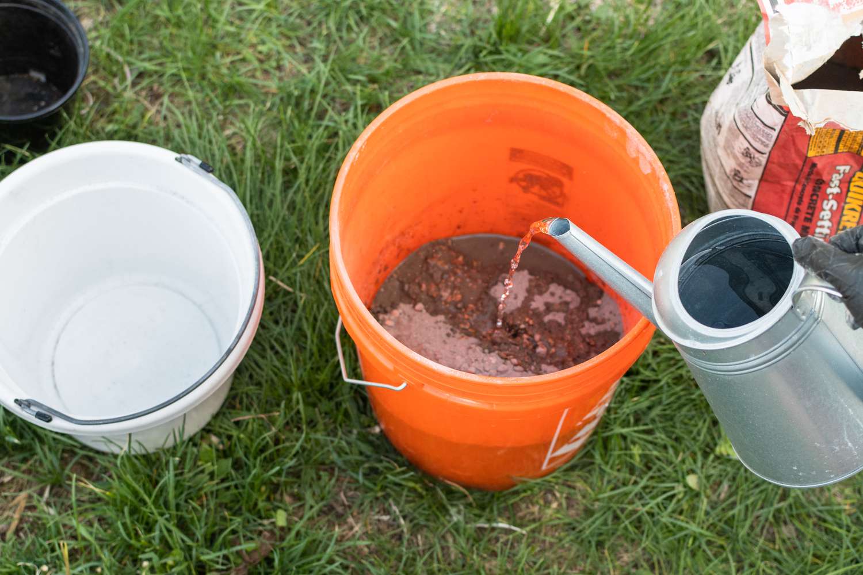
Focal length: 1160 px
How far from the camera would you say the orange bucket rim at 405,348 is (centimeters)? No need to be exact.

Around 96 cm.

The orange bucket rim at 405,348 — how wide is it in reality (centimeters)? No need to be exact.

29 cm or so.

